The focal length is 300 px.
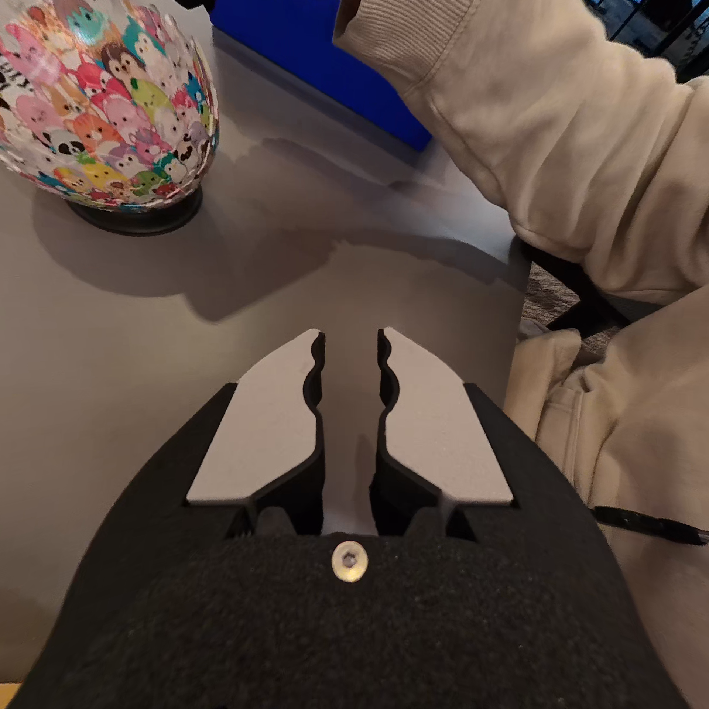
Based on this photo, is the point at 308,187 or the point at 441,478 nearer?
the point at 441,478

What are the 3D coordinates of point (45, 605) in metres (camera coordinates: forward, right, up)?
(0.147, -0.152, -0.124)

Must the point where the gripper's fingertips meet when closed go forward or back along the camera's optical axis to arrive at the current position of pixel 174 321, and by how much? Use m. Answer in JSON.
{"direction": "forward", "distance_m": 0.066}

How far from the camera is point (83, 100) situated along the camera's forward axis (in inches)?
5.24

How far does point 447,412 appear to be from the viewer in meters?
0.083

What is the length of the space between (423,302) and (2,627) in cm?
32.6

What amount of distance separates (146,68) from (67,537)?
0.778 ft

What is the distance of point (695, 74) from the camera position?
2.249 m

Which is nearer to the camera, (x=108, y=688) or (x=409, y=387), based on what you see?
(x=108, y=688)

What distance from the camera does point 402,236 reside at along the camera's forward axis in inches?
11.99

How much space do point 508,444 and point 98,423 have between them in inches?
8.56

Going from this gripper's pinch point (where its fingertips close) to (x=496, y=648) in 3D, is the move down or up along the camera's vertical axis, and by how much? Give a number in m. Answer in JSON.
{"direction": "down", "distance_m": 0.050}

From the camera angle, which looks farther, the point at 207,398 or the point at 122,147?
the point at 207,398

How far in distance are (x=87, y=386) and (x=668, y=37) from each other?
4.641 meters

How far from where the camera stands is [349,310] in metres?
0.257

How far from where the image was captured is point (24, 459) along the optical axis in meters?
0.162

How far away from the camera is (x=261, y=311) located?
231 millimetres

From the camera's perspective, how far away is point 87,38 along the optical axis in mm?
124

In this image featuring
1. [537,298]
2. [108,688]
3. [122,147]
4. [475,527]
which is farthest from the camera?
[537,298]

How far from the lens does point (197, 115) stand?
0.547ft

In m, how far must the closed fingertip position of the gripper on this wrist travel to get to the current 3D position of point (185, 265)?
0.161

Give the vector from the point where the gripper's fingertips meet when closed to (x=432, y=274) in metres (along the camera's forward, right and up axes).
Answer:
(0.157, 0.080, 0.071)

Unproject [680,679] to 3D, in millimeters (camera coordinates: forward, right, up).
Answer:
(184, 201, -200)

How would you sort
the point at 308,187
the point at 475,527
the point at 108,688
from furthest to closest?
the point at 308,187 → the point at 475,527 → the point at 108,688

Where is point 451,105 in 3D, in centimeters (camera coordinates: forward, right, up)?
(21.5, 7.0, 18.0)

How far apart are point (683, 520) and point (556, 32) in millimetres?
327

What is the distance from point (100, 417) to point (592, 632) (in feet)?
0.755
